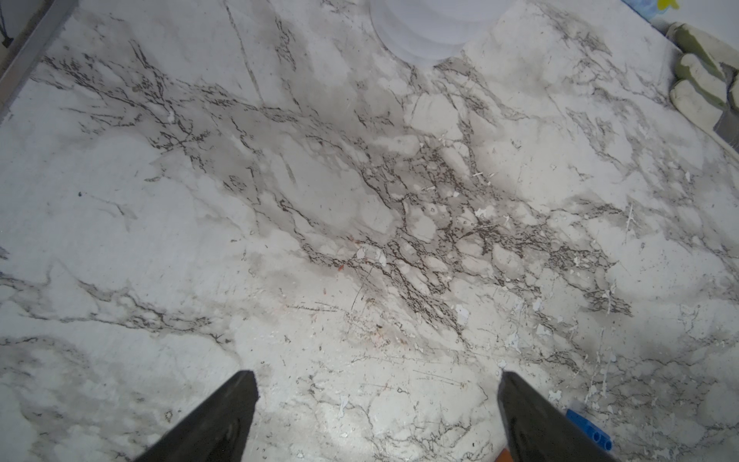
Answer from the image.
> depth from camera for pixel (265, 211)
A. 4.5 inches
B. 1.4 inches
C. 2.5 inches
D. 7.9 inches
D
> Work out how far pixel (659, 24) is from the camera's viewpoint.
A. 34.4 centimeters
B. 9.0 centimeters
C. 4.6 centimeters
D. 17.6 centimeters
A
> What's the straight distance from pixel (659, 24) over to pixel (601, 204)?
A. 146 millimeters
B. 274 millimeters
B
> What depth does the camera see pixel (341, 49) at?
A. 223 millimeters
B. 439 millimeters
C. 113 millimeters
A
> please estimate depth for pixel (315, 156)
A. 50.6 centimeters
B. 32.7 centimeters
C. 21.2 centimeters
C
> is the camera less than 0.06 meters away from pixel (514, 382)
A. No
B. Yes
A
